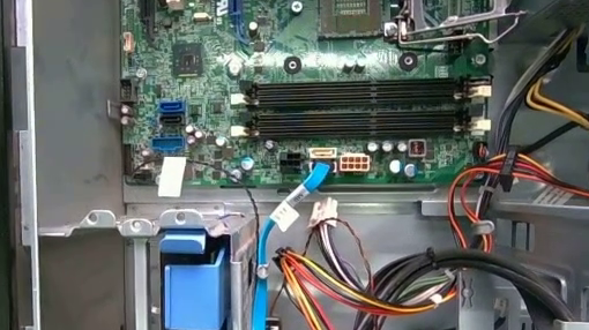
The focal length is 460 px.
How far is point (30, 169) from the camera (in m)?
0.176
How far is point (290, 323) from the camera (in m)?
0.331
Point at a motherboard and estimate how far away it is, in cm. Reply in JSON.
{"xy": [270, 65], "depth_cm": 31.2}
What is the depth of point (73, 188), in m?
0.263
